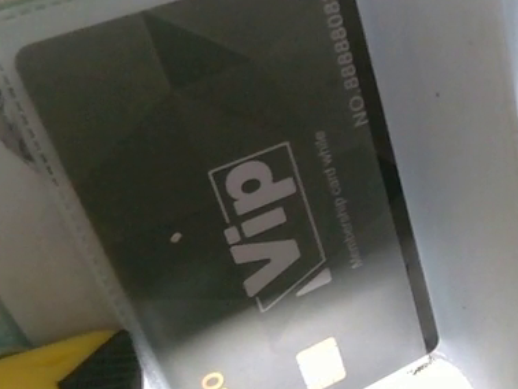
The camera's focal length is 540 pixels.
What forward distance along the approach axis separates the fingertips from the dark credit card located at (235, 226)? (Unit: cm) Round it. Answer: approximately 1 cm
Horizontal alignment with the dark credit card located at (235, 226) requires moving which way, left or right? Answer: left
